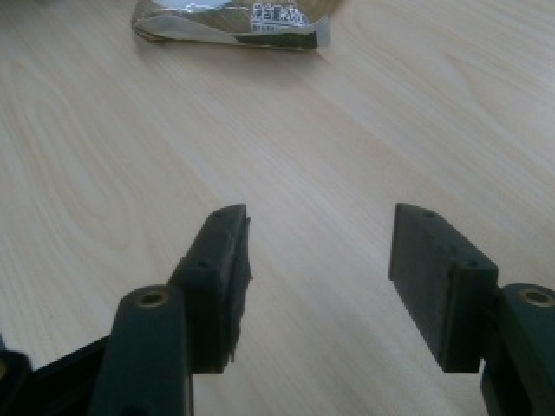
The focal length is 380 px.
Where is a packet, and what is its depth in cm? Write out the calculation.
Position in the image: (276, 23)
Endpoints: (132, 25), (326, 25)
Size in the image = 326 - 132 = 194 px
Real size: about 12.4 cm
Distance from the camera = focal length * real size / size in the image = 380 * 12.4 / 194 = 24.3 cm
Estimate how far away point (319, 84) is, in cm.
21.2
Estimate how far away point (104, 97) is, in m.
0.23
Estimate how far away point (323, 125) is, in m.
0.20
